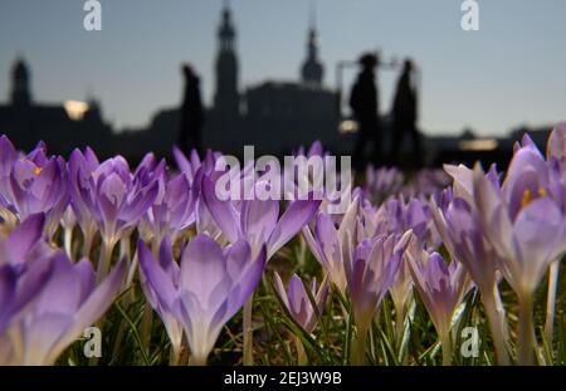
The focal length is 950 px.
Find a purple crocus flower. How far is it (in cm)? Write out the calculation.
Location: (473, 258)
Edges: (445, 190), (508, 363)
Size in pixels = √((508 − 445)² + (363 − 190)²) = 184 px
True size ≈ 8.8 cm
Depth = focal length × true size / size in pixels = 950 × 8.8 / 184 = 45.4 cm
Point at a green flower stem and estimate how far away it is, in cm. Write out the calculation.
Location: (551, 301)
Edges: (549, 345), (555, 260)
Size in pixels = √((555 − 549)² + (345 − 260)²) = 85 px
True size ≈ 4.6 cm
Depth = focal length × true size / size in pixels = 950 × 4.6 / 85 = 51.4 cm
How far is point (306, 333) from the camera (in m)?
0.545
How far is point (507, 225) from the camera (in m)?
0.426
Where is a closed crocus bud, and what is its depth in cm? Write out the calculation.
Location: (372, 280)
Edges: (352, 361), (385, 235)
Size in pixels = √((385 − 352)² + (361 − 235)²) = 130 px
True size ≈ 6.9 cm
Depth = focal length × true size / size in pixels = 950 × 6.9 / 130 = 50.4 cm
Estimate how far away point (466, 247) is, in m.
0.451
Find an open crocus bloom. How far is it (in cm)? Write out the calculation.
Location: (201, 287)
Edges: (157, 309), (266, 253)
Size in pixels = √((266 − 157)² + (309 − 253)²) = 123 px
True size ≈ 5.6 cm
Depth = focal length × true size / size in pixels = 950 × 5.6 / 123 = 43.3 cm
